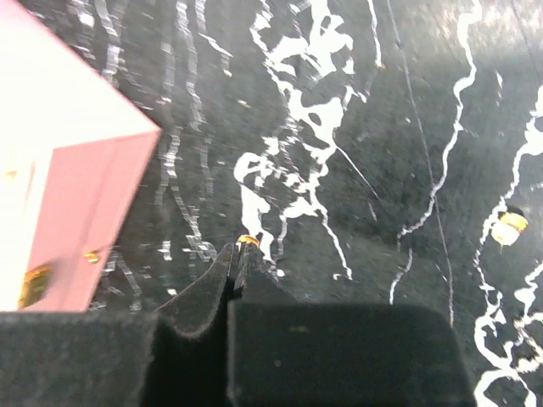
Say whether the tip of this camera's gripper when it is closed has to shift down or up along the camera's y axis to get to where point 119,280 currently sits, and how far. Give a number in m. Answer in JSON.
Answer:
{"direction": "down", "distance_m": 0.045}

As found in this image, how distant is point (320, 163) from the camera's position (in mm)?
194

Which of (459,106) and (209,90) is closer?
(459,106)

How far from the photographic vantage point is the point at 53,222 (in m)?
0.206

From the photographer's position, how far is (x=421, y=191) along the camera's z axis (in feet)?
0.575

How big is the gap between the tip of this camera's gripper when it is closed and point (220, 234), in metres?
0.092

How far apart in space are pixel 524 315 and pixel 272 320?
18.4cm

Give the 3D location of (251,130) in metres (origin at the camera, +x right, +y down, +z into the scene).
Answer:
(-0.011, -0.041, 0.206)

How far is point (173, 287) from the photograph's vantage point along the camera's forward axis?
0.275 m

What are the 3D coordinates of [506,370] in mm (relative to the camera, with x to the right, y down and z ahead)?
(115, 81, 181)

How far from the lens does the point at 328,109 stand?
0.184 metres

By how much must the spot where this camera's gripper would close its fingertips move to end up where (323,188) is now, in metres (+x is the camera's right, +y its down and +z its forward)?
(0.041, -0.027, 0.048)

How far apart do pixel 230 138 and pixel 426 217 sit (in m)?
0.113

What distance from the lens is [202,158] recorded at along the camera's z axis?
0.228m

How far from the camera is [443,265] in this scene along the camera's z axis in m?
0.181

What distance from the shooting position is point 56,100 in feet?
0.649

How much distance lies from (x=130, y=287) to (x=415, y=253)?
0.737ft

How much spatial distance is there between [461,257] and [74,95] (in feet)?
0.744

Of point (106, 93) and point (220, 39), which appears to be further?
point (106, 93)

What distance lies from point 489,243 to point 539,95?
0.065 metres

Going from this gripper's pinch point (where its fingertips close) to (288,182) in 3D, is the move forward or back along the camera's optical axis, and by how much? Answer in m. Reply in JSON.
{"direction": "forward", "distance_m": 0.057}

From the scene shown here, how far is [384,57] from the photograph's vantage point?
166mm

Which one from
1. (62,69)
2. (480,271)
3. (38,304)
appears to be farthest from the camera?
(38,304)

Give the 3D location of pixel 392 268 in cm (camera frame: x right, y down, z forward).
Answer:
(6.3, 3.4, 19.3)

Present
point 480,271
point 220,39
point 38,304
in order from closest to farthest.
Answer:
1. point 480,271
2. point 220,39
3. point 38,304

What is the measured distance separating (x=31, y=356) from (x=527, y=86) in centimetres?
17.7

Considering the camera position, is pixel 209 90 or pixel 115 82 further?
pixel 115 82
